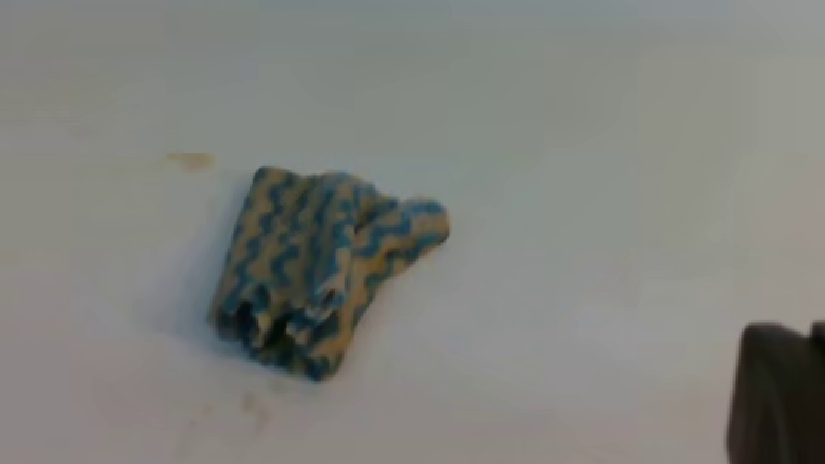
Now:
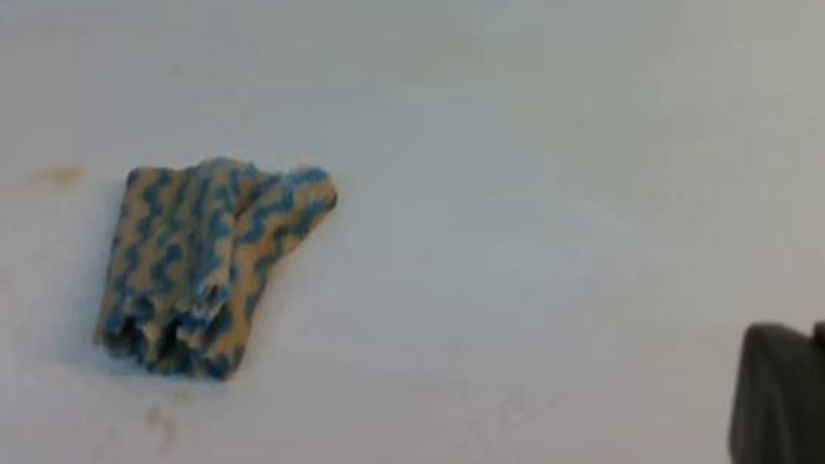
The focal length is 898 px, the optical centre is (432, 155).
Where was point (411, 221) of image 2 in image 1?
[434, 428]
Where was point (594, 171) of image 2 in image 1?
[616, 407]
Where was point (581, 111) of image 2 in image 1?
[608, 345]
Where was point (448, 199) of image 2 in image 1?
[472, 411]
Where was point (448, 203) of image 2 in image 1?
[472, 416]
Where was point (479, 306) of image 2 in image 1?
out of view
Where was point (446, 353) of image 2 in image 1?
out of view
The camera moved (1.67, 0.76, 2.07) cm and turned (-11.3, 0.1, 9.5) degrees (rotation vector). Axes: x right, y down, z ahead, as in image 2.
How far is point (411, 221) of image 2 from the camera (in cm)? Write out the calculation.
Same point in image 1: (434, 428)
Lens distortion: small
Without the rotation = (434, 428) rotated by (11.3, -0.1, -9.5) degrees = (461, 240)
Shift in x = 461 - 411 = 50 px
Pixels from centre = 461 - 432 = 29 px
Depth = (focal length * move right - pixels from centre * move ahead) / shift = (898 * 1.67 - 29 * 2.07) / 50 = (1499.66 - 60.03) / 50 = 1439.63 / 50 = 28.8 cm
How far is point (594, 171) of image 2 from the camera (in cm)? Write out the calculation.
Same point in image 1: (616, 407)
Lens distortion: small
Without the rotation = (616, 407) rotated by (11.3, -0.1, -9.5) degrees = (632, 192)
Shift in x = 632 - 594 = 38 px
Pixels from centre = 632 - 432 = 200 px
Depth = (focal length * move right - pixels from centre * move ahead) / shift = (898 * 1.67 - 200 * 2.07) / 38 = (1499.66 - 414) / 38 = 1085.66 / 38 = 28.6 cm
